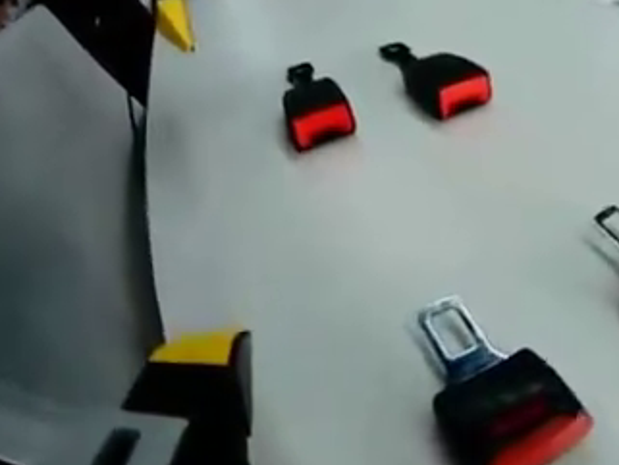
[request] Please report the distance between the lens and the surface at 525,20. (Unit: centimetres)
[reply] I'd estimate 38.0 centimetres.
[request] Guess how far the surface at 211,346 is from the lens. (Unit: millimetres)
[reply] Roughly 113 millimetres from the viewpoint.
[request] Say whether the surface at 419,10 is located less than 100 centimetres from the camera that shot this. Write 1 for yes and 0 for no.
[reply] 1
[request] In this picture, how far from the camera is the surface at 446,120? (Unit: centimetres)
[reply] It's roughly 28.4 centimetres from the lens.
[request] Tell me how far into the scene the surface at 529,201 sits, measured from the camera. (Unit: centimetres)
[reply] It's about 21.2 centimetres away.
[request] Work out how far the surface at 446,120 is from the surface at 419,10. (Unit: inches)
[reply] About 10.8 inches, straight-line.
